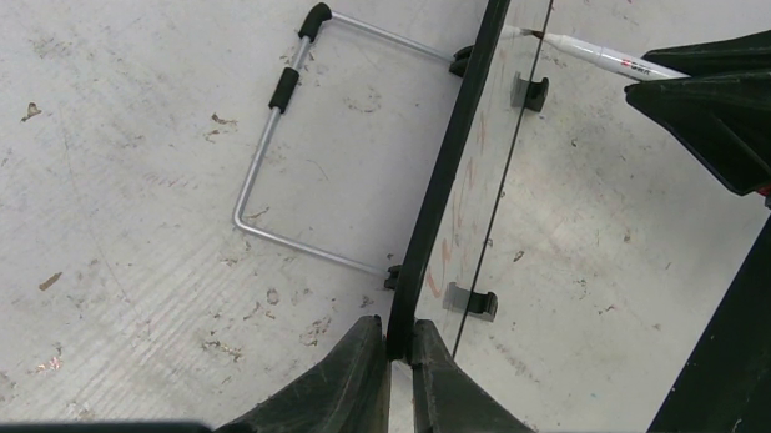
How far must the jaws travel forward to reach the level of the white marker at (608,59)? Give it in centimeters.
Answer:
16.8cm
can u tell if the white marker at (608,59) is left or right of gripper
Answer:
Right
